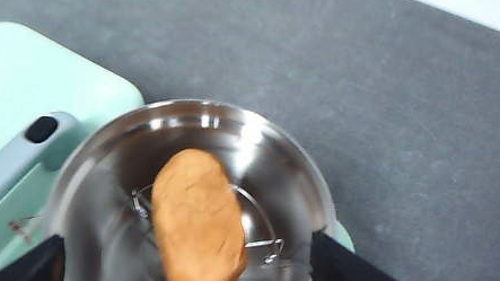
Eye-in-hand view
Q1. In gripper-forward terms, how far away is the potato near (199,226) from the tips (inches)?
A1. 5.1

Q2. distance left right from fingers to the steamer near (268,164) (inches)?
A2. 1.9 to the right

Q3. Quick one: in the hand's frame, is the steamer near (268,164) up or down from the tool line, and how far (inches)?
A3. 2.2 down

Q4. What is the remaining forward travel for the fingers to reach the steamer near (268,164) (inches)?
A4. 6.5

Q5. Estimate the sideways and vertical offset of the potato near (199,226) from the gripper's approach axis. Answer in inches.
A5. 0.3 to the right, 2.9 down

